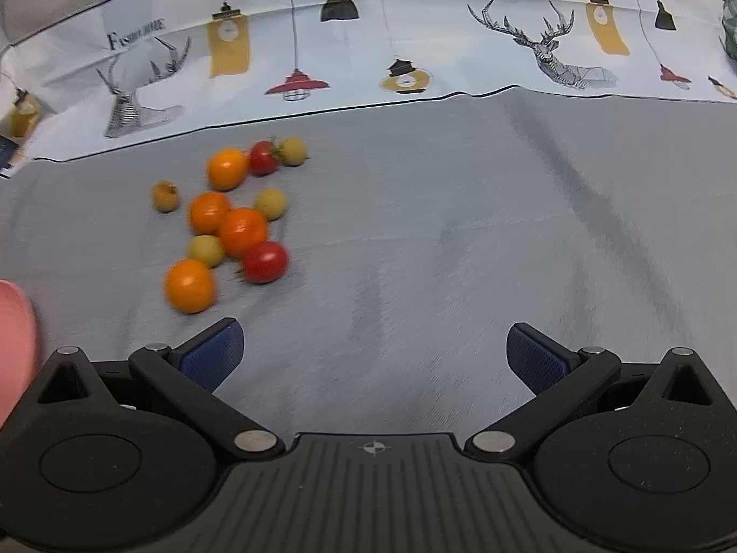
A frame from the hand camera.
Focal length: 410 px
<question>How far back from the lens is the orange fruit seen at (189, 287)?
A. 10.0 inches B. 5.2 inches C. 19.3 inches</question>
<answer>A</answer>
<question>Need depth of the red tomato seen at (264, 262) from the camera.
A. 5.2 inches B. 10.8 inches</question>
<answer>B</answer>
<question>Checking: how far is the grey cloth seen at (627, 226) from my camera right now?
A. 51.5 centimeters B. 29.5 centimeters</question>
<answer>B</answer>
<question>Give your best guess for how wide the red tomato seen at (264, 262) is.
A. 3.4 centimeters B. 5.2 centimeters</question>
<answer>A</answer>
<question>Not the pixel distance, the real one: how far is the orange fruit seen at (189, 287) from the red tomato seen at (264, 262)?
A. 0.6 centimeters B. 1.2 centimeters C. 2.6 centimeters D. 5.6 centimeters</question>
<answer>D</answer>
